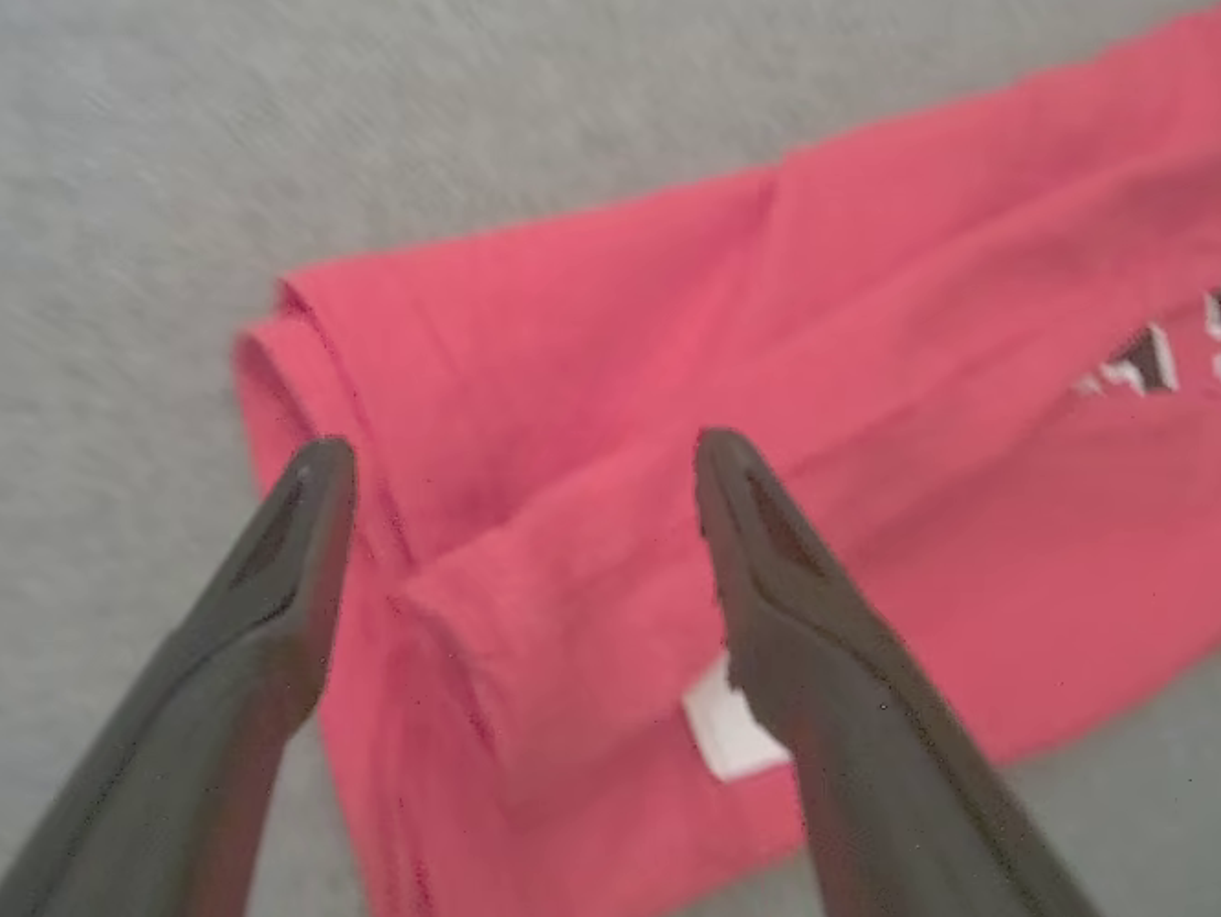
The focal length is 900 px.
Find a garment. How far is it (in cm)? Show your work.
Location: (868, 299)
Opposite edges: (843, 134), (1039, 749)
Apparent size = sqrt((1039 - 843)^2 + (749 - 134)^2) = 645 px
True size: about 13.4 cm
Distance = focal length * true size / apparent size = 900 * 13.4 / 645 = 18.7 cm
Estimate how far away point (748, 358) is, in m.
0.166
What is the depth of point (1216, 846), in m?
0.212
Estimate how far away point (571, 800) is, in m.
0.147
